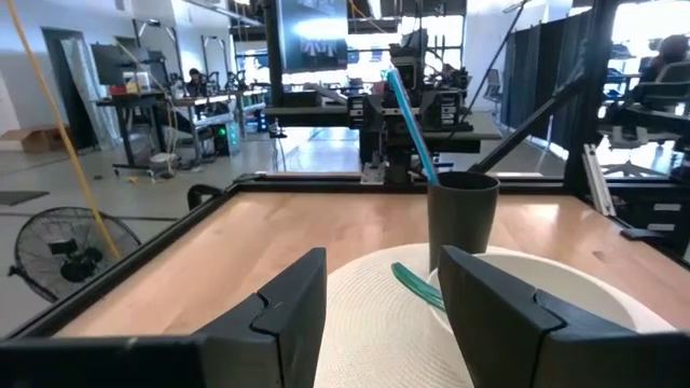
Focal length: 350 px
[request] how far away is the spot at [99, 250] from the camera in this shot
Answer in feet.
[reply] 5.0 ft, roughly.
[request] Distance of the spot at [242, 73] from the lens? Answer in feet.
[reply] Somewhere near 16.8 ft.
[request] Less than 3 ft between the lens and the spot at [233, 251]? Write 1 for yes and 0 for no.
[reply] 1
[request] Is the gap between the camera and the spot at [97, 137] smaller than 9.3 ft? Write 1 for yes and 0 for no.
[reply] 0
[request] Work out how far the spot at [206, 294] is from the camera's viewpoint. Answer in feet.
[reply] Roughly 1.4 ft from the viewpoint.
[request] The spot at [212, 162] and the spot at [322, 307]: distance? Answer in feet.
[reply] About 16.4 ft.
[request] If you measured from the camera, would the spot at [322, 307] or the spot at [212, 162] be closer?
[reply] The spot at [322, 307] is in front.
